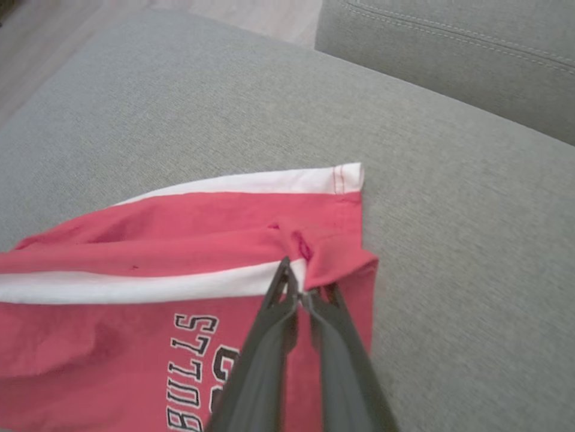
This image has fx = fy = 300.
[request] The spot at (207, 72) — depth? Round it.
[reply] 0.28 metres
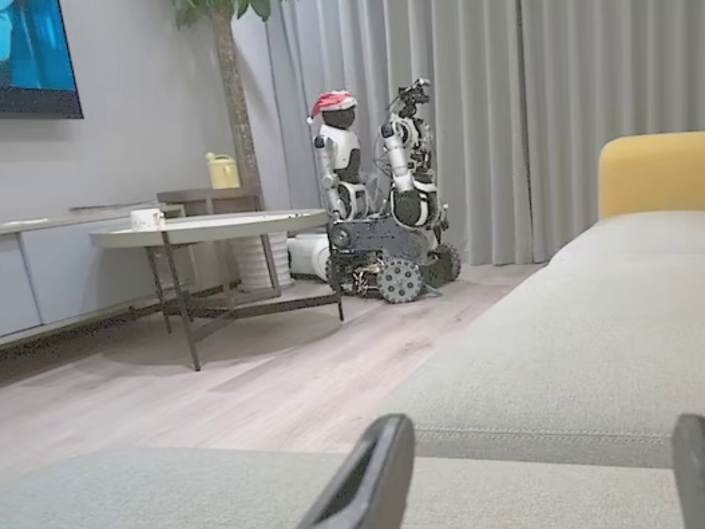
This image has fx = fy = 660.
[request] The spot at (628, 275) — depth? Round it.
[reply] 1.25 metres
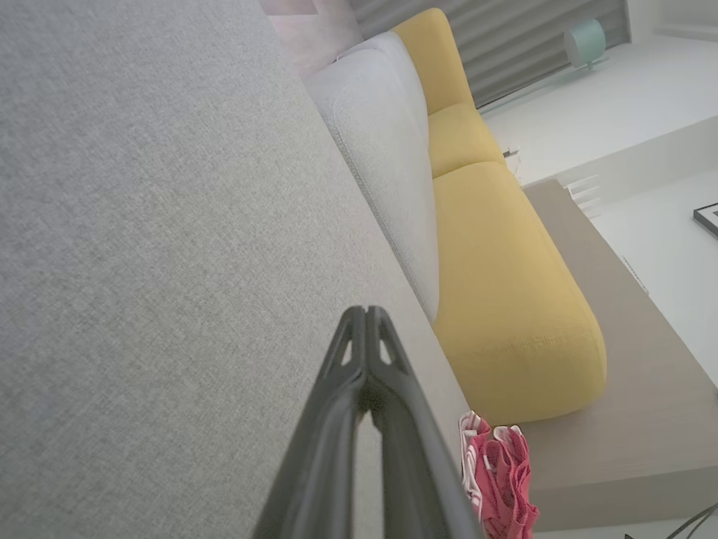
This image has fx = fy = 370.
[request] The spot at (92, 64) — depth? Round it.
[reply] 0.17 metres
